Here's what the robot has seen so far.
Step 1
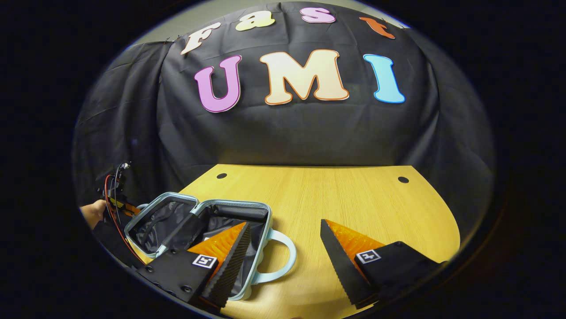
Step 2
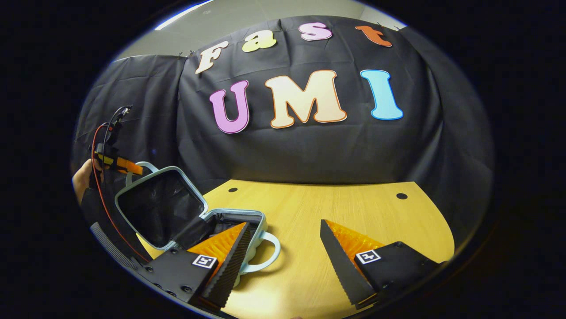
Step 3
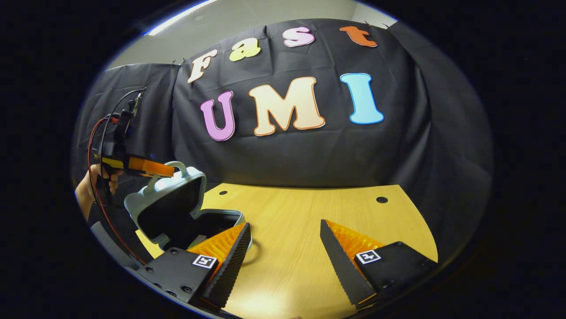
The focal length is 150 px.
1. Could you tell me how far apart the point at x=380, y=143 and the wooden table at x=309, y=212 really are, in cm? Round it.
52
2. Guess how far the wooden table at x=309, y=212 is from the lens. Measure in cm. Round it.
54
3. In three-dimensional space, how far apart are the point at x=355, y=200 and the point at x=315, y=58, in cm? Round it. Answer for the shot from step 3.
85
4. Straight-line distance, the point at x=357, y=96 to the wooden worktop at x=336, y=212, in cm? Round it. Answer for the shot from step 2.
60
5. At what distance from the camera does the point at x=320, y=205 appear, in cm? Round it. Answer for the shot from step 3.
58
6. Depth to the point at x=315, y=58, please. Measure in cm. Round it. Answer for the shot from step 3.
56
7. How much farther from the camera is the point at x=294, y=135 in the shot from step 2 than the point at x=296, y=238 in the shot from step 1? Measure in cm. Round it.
36
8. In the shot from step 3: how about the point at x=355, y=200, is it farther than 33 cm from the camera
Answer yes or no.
yes
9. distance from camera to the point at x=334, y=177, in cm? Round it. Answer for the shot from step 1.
58
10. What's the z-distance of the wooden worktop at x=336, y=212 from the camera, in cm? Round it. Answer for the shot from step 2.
47
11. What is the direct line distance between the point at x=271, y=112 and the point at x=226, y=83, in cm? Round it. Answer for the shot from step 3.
40
